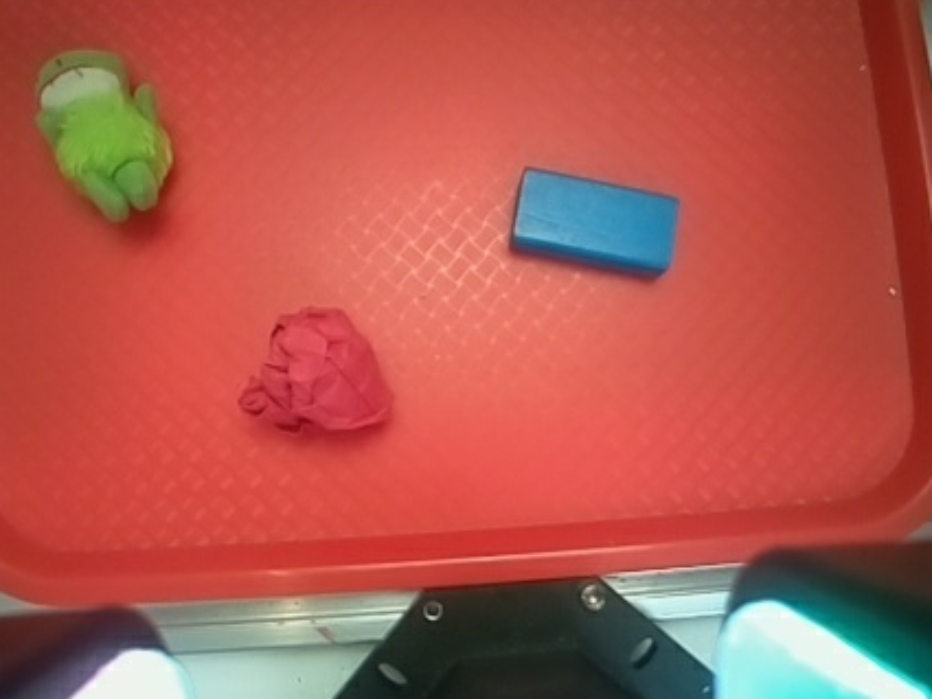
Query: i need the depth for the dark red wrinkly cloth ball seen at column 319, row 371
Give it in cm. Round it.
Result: It's about 24 cm away.
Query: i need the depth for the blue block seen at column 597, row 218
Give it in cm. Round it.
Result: It's about 27 cm away.
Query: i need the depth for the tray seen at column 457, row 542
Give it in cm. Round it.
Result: It's about 27 cm away.
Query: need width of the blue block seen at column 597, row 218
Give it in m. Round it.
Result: Just about 0.03 m.
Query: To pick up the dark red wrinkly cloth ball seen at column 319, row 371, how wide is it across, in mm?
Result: 41 mm wide.
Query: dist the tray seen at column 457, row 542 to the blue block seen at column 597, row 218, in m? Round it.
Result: They're about 0.13 m apart.
